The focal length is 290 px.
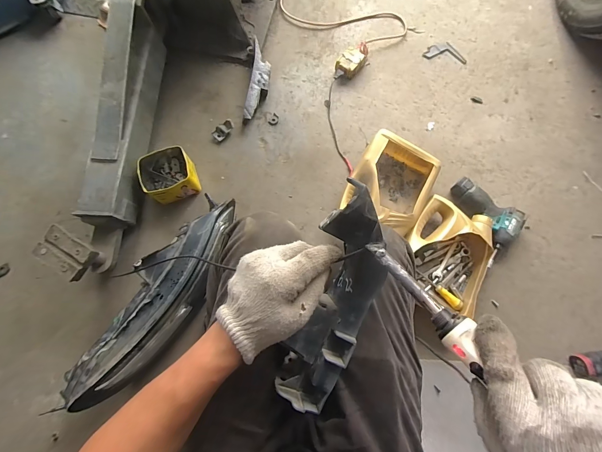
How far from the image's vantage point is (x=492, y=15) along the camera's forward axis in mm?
1046

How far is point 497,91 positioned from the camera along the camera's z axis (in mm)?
973

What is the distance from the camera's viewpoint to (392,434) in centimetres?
35.1

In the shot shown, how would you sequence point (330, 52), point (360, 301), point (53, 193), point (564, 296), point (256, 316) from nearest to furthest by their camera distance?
point (256, 316) < point (360, 301) < point (564, 296) < point (53, 193) < point (330, 52)

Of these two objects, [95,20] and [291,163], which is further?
[95,20]

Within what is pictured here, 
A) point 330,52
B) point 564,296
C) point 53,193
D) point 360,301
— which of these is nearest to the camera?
point 360,301

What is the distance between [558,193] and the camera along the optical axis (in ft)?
2.844

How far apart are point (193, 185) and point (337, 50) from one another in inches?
26.92

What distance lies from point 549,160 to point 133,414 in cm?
117.8

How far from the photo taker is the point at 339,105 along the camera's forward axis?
3.119ft

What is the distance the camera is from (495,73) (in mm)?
988

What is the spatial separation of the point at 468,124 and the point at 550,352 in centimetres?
68.9

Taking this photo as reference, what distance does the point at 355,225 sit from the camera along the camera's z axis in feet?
0.955

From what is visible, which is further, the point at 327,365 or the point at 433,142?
the point at 433,142

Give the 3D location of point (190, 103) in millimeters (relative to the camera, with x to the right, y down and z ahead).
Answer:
(-353, -389, 928)

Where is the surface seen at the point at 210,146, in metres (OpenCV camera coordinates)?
(-0.284, -0.248, 0.914)

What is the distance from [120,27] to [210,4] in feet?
0.898

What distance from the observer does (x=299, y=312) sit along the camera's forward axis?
272mm

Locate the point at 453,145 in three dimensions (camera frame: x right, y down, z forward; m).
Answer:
(0.479, -0.254, 0.918)

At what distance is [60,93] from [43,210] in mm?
402

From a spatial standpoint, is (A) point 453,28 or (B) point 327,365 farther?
(A) point 453,28

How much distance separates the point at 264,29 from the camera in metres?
1.020

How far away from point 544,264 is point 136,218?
1157 mm
